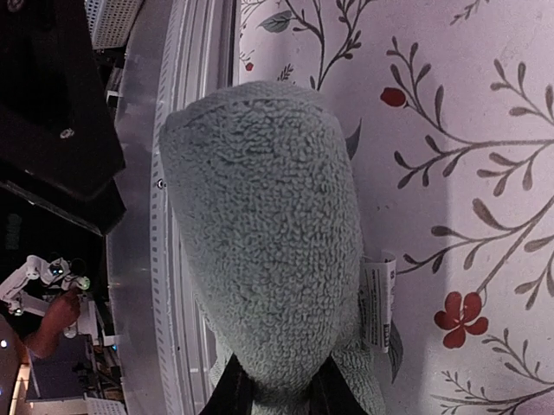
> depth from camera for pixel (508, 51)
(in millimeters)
Roughly 62 mm from the viewpoint.
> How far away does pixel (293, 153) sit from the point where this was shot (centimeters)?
Depth: 6.9 cm.
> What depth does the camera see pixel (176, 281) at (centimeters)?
Roughly 24.0 cm from the viewpoint.
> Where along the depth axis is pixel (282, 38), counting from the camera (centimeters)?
The depth is 14.4 cm.
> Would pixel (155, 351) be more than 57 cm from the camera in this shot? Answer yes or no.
No.
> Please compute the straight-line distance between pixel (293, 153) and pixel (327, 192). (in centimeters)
It comes to 1.2 cm.
